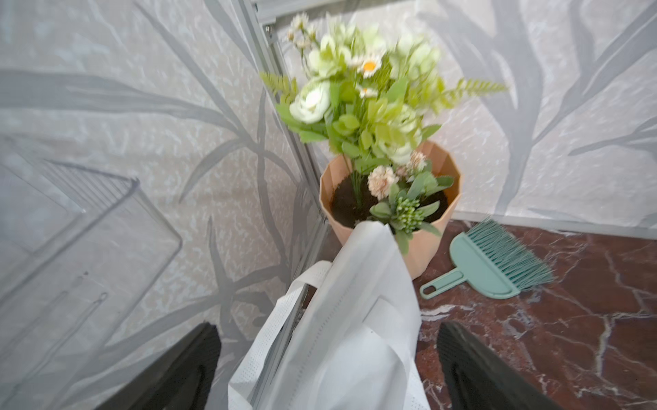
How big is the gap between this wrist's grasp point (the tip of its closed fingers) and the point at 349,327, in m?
0.089

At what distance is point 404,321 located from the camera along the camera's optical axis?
207mm

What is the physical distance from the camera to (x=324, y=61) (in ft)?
0.777

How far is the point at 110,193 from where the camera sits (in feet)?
0.703

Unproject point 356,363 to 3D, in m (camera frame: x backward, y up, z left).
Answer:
(-0.189, -0.123, -0.024)

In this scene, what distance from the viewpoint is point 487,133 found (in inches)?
14.70

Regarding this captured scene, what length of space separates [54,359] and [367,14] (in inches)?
18.49

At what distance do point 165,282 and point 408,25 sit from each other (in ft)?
1.409

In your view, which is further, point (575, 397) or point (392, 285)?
point (575, 397)

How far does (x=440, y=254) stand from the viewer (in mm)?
431

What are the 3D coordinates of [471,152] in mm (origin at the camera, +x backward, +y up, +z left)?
(-406, 85, -254)

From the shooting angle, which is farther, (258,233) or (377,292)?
(258,233)

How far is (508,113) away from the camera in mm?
345

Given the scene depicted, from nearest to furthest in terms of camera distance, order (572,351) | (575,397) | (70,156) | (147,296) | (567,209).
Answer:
(70,156) → (147,296) → (575,397) → (572,351) → (567,209)

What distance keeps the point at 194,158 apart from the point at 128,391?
0.896 feet

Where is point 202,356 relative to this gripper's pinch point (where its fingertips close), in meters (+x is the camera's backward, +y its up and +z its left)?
(0.010, -0.003, 0.047)

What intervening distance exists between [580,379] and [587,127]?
12.40 inches

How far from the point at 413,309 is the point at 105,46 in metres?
0.365

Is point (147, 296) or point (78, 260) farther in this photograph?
point (147, 296)

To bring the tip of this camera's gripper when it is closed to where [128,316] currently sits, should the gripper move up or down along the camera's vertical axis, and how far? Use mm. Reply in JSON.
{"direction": "down", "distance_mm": 58}

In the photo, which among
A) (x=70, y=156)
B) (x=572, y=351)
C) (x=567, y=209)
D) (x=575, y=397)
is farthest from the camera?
(x=567, y=209)

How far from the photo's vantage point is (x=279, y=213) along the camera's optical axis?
46.6 cm

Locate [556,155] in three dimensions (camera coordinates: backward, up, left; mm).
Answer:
(-364, 71, -364)

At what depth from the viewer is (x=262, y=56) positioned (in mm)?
361

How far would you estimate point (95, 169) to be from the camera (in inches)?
8.02

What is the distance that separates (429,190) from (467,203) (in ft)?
0.806

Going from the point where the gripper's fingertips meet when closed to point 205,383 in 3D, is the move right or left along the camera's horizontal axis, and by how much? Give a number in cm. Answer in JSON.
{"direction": "left", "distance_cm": 4.7}
